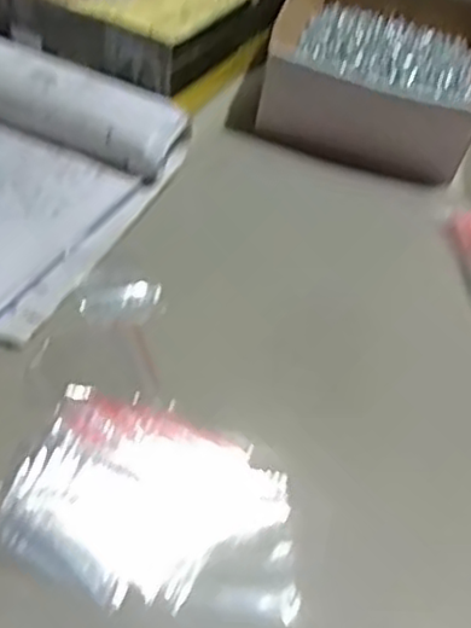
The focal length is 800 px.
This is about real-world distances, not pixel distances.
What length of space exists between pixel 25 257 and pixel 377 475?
0.758 ft

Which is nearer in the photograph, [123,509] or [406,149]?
[123,509]

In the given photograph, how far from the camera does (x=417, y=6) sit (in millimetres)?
727

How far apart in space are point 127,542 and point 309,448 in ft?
0.39

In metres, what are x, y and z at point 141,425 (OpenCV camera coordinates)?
(-0.046, 0.055, 0.390)

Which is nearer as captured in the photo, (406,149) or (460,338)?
(460,338)

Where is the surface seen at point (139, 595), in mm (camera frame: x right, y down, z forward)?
(-41, 119, 335)

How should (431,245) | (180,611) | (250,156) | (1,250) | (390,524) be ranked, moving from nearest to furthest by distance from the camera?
(180,611), (390,524), (1,250), (431,245), (250,156)

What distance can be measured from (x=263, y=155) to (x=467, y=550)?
1.023 ft

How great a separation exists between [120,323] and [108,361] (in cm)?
2.9

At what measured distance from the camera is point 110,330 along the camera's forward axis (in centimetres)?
43.7

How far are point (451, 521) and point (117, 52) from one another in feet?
1.21

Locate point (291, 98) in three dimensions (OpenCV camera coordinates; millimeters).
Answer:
(40, -154, 574)

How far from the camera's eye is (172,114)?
0.52 meters

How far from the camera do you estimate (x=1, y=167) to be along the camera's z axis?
0.51m

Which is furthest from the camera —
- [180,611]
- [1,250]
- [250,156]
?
[250,156]

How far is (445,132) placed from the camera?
55.5 centimetres

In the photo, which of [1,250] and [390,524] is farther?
[1,250]

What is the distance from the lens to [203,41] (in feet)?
1.84

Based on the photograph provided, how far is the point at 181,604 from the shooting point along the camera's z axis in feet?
1.11

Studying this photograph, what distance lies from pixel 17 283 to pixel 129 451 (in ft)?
0.43

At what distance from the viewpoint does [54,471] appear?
0.36 m

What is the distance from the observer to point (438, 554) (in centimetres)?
40.5
